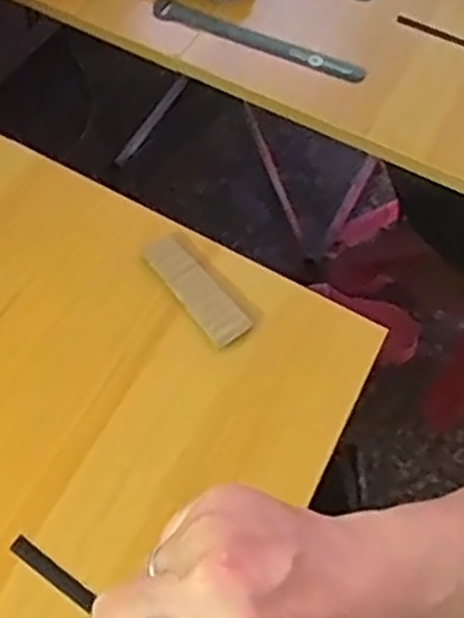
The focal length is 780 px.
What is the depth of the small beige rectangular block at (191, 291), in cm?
50.1
